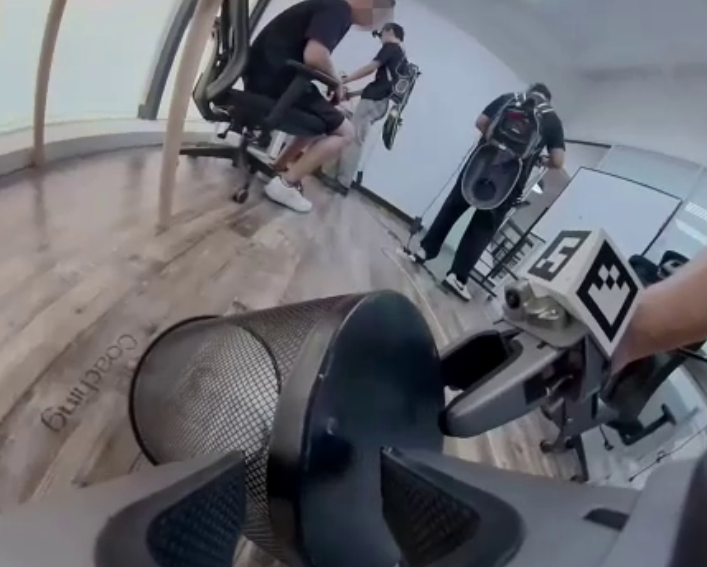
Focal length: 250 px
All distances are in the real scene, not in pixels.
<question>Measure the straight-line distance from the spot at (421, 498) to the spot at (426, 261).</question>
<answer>6.9 ft</answer>
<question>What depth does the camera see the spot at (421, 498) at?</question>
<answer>0.2 ft</answer>
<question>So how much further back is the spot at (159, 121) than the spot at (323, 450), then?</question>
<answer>4.0 ft</answer>
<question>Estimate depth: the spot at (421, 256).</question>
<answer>6.5 ft</answer>
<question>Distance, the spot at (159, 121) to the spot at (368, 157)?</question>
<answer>7.7 ft</answer>
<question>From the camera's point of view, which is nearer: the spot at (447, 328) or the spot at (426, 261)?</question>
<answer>The spot at (447, 328)</answer>
